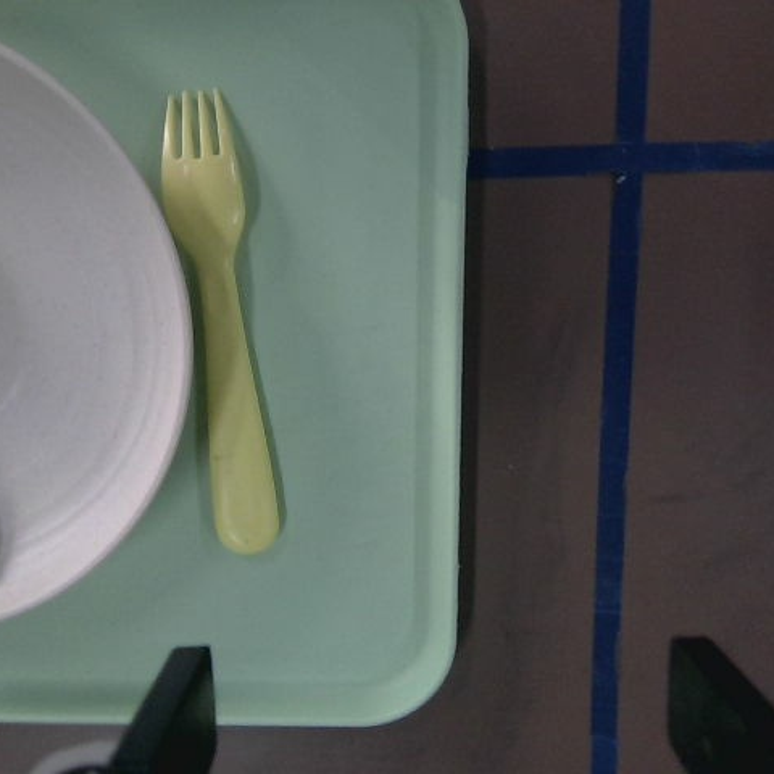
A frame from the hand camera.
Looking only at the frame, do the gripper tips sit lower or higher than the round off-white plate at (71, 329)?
Lower
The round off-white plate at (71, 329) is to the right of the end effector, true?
No
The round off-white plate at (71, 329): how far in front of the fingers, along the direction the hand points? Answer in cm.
10.1
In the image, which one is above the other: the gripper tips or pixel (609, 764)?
The gripper tips
